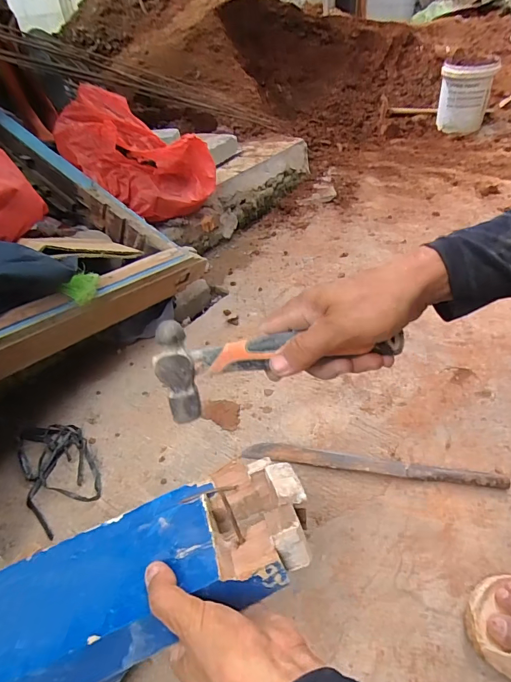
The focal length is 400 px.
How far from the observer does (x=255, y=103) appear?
211.5 centimetres

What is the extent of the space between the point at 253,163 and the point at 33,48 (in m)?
0.814

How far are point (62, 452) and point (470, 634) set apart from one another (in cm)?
68.4

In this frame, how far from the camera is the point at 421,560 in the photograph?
558mm

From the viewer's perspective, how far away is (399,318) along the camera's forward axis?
29.6cm

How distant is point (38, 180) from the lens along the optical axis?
3.626 ft

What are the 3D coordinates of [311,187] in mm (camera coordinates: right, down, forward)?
(254, -703, 1822)

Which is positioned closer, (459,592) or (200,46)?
(459,592)

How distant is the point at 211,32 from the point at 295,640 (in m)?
2.702

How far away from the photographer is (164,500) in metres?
0.445

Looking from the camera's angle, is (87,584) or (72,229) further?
(72,229)

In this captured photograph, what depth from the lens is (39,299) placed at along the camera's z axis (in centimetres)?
72.1

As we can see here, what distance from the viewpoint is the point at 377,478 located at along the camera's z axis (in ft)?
2.185

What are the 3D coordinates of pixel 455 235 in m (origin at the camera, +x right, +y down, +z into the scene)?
(0.152, -0.080, 0.303)

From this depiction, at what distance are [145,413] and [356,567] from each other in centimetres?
47.8

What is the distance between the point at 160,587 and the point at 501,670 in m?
0.410

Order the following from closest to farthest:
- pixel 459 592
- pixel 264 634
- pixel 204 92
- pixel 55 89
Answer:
pixel 264 634 → pixel 459 592 → pixel 55 89 → pixel 204 92

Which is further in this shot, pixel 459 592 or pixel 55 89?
pixel 55 89

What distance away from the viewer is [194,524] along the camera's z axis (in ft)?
1.299

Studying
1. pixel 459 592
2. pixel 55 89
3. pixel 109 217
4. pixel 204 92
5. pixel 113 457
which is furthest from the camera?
pixel 204 92

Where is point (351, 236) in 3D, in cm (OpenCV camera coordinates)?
(34.6, -37.9, 144.4)

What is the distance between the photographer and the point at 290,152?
181.7 centimetres

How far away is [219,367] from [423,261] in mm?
182
